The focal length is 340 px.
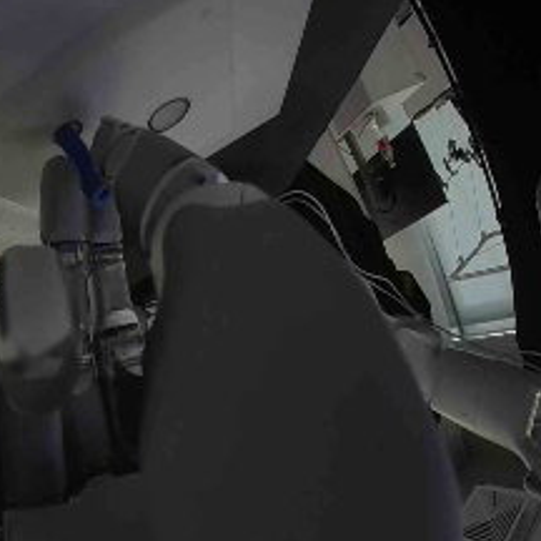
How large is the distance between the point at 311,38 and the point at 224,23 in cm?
8.1

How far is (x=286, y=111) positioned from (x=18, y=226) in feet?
0.681

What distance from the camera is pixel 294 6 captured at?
13.8 cm

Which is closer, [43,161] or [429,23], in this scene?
[43,161]

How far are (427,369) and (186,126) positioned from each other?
0.510 metres

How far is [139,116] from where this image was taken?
0.132m

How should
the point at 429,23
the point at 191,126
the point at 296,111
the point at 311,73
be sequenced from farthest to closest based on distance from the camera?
the point at 429,23, the point at 296,111, the point at 311,73, the point at 191,126

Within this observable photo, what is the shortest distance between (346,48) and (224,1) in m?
0.147

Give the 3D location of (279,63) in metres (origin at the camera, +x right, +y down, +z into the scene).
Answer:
(0.009, -0.093, 0.181)

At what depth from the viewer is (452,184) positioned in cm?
297.8

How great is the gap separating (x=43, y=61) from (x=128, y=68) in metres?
0.032

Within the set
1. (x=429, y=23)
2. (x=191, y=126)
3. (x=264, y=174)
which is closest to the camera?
(x=191, y=126)

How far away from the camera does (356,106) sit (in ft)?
4.806

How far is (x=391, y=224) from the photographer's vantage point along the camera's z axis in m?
1.785

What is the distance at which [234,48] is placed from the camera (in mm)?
139

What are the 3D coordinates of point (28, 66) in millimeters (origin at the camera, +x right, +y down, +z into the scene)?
(-66, -48, 72)

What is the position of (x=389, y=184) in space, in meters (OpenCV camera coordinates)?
(0.626, -0.349, 1.725)

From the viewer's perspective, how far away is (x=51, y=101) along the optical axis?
0.089 meters

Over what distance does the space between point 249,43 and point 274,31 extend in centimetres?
1.4

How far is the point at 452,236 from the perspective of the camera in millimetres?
3193

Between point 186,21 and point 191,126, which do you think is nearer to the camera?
point 186,21

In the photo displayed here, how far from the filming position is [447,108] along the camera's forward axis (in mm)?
2714

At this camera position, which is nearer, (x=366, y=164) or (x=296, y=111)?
(x=296, y=111)
